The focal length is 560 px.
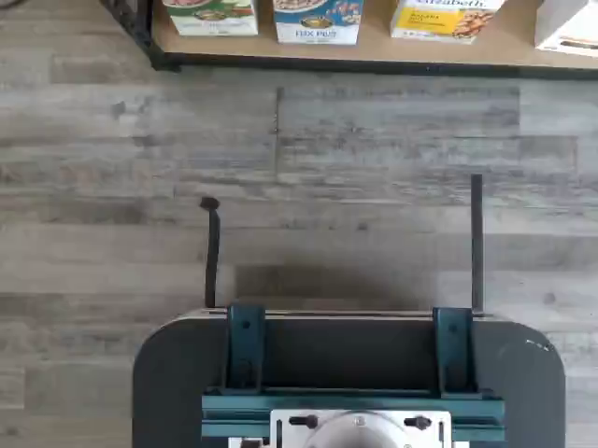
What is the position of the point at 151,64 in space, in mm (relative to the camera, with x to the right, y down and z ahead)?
(-265, -290, 968)

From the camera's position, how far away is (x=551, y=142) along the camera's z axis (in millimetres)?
981

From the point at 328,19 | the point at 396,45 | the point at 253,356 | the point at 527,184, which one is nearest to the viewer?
the point at 253,356

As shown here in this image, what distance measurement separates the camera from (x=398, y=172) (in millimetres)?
984

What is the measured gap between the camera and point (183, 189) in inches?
39.15

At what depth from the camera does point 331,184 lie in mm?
987

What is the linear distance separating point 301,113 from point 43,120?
17.94 inches

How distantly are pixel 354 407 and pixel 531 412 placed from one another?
8.95 inches

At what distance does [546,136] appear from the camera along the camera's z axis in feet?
3.218

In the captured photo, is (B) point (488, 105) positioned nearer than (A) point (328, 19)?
No

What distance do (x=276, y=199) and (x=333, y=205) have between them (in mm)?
101

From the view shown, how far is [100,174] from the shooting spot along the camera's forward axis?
3.276 ft

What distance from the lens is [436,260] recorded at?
3.221 feet

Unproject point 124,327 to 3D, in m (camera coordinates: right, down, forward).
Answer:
(-0.320, 0.163, 0.995)

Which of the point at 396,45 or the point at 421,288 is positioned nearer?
the point at 396,45

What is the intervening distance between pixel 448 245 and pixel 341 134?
0.882 feet

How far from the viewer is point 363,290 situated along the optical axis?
985 millimetres

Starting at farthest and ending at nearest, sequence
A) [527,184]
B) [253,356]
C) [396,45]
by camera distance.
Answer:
[527,184] > [396,45] > [253,356]

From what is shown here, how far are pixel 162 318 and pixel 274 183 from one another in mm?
310

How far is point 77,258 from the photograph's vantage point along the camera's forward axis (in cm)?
99.8

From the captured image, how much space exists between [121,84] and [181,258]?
1.063 feet

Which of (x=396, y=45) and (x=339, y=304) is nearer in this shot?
(x=396, y=45)

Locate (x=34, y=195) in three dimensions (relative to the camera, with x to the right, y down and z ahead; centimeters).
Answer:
(-48.1, -6.9, 100.1)
